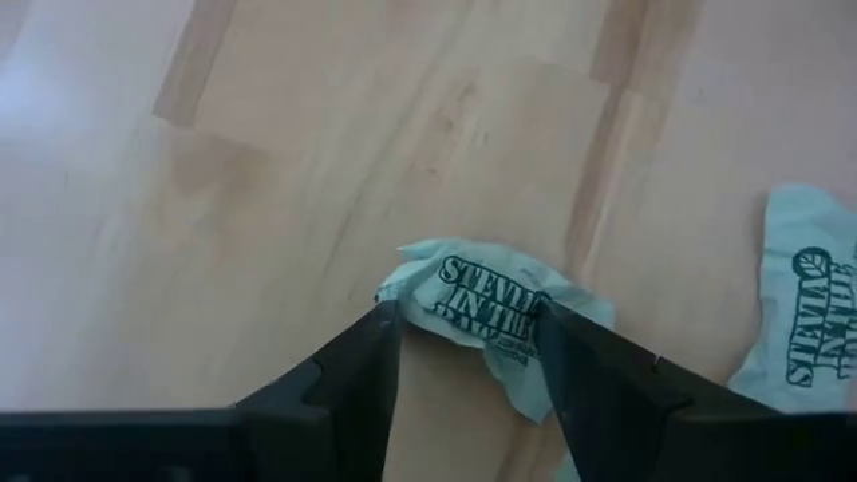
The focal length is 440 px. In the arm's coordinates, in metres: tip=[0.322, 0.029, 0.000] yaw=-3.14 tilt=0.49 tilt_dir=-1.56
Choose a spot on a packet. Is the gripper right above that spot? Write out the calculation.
Packet: at (489, 301)
Where the gripper would land: (472, 321)
Offset right in the picture ~ 0.003 m
Offset up in the picture ~ 0.004 m
Picture right, in the arm's axes = (cos(yaw), sin(yaw)) = (cos(-3.14), sin(-3.14)) = (-1.000, -0.002)
Picture up, in the arm's axes = (-sin(yaw), cos(yaw)) = (0.002, -1.000)
Move = offset right * picture right + offset up * picture up = 0.003 * (-1.000, -0.002) + 0.004 * (0.002, -1.000) = (-0.003, -0.004) m
Goal = tip + move = (0.322, 0.029) + (-0.003, -0.004) = (0.319, 0.025) m
Distance to move = sqrt((-0.003)**2 + (-0.004)**2) = 0.005 m
Lined up (within 0.02 m)? 0.005 < 0.02, so yes
